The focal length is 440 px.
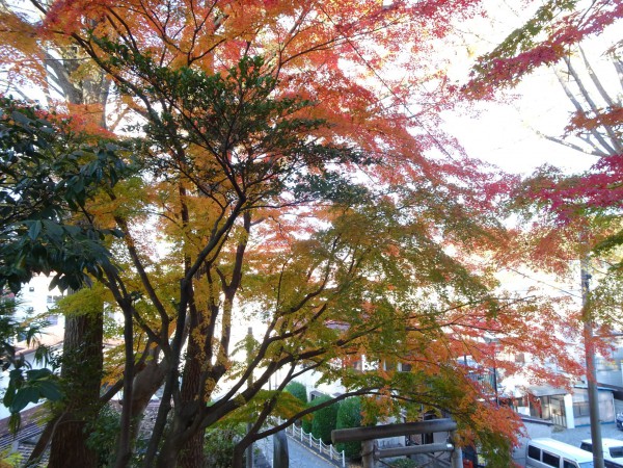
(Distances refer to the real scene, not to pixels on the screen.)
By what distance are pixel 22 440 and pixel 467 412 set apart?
1083 centimetres

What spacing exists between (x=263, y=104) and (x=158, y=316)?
4574 mm

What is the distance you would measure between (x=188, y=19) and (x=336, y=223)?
3031 millimetres

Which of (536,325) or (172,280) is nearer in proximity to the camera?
(172,280)

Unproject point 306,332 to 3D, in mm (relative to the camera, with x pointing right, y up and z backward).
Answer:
(-63, -1319, -5871)

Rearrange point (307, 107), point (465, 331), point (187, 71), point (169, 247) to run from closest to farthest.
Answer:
point (187, 71) < point (307, 107) < point (169, 247) < point (465, 331)

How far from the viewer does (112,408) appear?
9.23m

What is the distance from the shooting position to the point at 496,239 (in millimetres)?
5957

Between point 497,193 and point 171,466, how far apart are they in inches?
236

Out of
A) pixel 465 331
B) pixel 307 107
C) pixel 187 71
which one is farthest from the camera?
pixel 465 331

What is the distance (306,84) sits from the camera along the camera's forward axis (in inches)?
234

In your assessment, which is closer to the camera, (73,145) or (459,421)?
(73,145)

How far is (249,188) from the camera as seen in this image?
15.9ft

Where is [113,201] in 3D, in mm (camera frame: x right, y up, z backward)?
(-2240, 370, -4945)

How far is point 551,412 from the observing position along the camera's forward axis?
66.6 feet

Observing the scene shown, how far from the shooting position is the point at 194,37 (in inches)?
189

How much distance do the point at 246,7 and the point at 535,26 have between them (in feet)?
12.1

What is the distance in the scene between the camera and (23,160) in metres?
3.28

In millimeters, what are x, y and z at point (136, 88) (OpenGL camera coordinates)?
(-1715, 1420, -4281)

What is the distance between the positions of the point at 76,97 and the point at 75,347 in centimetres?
467

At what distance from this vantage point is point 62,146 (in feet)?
12.6

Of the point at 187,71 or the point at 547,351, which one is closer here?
the point at 187,71

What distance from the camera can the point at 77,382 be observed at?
664cm
